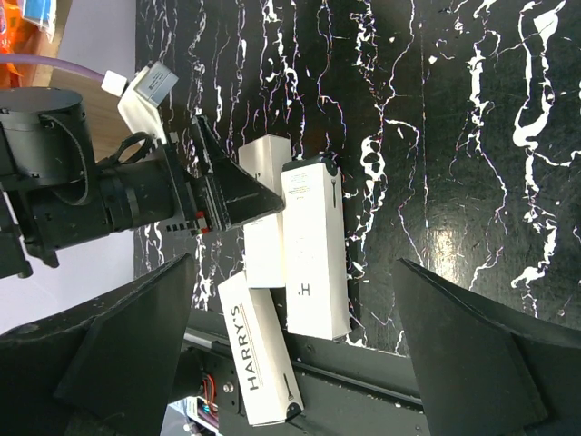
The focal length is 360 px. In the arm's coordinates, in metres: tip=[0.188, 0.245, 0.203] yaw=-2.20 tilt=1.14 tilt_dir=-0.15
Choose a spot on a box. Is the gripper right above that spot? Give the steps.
Box: pixel (267, 381)
Spot straight below the gripper: (461, 256)
Gap right in the image ≈ -0.193 m
Gap up in the image ≈ -0.136 m
Image right, in the arm's axes = (cos(yaw), sin(yaw)) = (cos(-2.20), sin(-2.20)) = (-0.589, -0.808)
Image up, in the arm's axes = (-sin(yaw), cos(yaw)) = (0.808, -0.589)
Move = gap right × image right + gap up × image up = -0.193 × (-0.589, -0.808) + (-0.136) × (0.808, -0.589) = (0.004, 0.236) m
Target = tip + move = (0.188, 0.245) + (0.004, 0.236) = (0.192, 0.481) m
Length of the move = √(0.004² + 0.236²) = 0.236 m
Lined up (within 0.02 m)? 0.236 ≥ 0.02, so no
